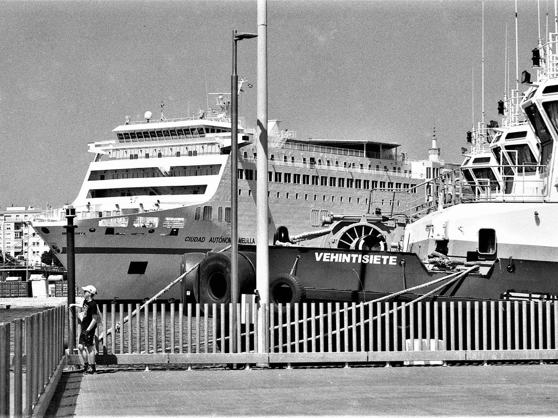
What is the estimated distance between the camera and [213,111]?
52449mm

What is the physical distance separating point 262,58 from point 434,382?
18.6ft

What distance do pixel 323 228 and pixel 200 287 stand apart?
3334 centimetres

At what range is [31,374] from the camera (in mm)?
7423

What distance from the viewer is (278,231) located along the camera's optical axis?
937 inches

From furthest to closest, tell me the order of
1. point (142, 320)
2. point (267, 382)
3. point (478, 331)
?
point (142, 320) → point (478, 331) → point (267, 382)

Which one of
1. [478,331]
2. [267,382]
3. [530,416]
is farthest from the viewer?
[478,331]

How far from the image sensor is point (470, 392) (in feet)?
34.2

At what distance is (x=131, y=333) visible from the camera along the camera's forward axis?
43.3ft

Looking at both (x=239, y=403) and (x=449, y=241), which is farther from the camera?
(x=449, y=241)

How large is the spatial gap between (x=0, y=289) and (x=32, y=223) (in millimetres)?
24079

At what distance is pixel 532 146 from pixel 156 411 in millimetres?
23270

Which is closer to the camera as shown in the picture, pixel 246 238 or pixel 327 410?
pixel 327 410

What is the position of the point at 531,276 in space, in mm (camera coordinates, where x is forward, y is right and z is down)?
(18074, 5304, 1423)

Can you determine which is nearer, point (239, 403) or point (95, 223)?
point (239, 403)

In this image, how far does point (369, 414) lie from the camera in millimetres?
8856

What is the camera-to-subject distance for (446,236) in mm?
20255

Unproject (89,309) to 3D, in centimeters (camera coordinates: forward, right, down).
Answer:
(1289, -284, 151)

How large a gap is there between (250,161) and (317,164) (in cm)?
536

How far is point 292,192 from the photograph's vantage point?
51442 mm

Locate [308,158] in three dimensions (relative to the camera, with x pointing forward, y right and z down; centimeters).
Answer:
(5292, 181, -309)

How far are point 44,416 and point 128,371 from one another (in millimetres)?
4338

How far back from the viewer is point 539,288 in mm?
18012
